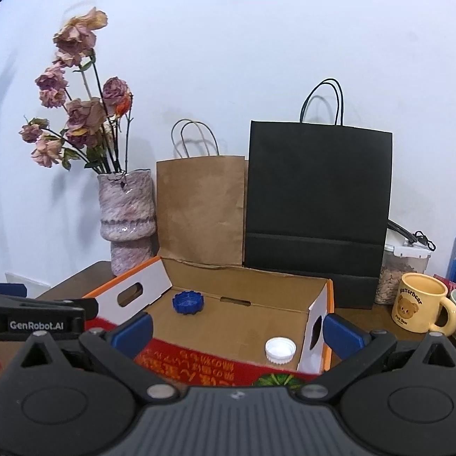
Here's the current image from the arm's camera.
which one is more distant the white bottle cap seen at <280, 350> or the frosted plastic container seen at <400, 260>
The more distant is the frosted plastic container.
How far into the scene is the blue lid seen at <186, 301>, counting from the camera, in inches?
17.5 in or so.
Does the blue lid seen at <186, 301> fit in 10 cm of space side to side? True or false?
true
